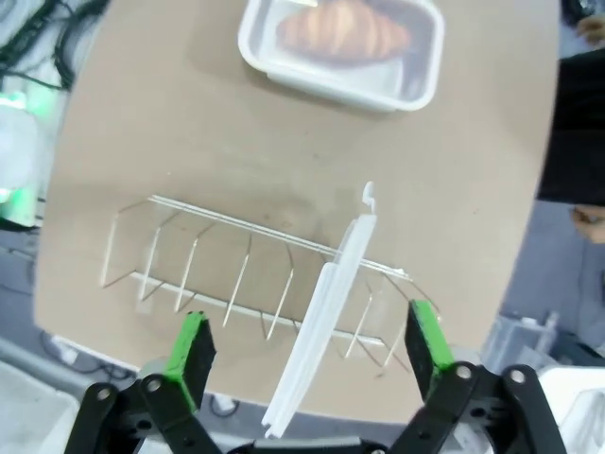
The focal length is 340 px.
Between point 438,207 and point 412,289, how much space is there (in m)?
0.10

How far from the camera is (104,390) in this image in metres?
0.08

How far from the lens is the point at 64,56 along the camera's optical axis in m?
0.41

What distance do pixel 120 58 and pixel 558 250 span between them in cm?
194.7

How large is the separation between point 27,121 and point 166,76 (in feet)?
0.99

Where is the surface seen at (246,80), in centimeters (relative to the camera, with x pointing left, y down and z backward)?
(5.9, -16.2, -33.4)

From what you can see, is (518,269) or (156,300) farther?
(518,269)

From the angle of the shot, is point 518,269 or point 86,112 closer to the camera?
point 86,112

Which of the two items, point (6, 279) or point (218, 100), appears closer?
point (218, 100)

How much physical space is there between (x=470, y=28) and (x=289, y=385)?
446mm

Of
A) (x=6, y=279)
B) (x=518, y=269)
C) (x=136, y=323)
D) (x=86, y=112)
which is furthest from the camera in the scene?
(x=518, y=269)

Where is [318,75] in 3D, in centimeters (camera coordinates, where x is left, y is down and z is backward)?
(-1.7, -17.1, -34.0)

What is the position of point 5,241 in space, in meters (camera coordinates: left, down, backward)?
(1.310, 0.026, -1.106)

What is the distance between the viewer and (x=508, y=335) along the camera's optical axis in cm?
141.3

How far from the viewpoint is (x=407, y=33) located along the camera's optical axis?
1.050 feet

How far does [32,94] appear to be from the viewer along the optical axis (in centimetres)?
41.3

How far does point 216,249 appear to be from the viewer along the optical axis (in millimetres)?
359

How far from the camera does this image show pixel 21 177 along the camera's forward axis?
0.42 meters

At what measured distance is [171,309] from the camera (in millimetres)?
364

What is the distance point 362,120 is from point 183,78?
7.78 inches

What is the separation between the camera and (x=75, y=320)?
0.35 metres

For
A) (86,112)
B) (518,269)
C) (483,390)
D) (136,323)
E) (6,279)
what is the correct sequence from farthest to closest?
(518,269) → (6,279) → (136,323) → (86,112) → (483,390)

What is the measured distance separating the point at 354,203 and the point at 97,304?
321mm
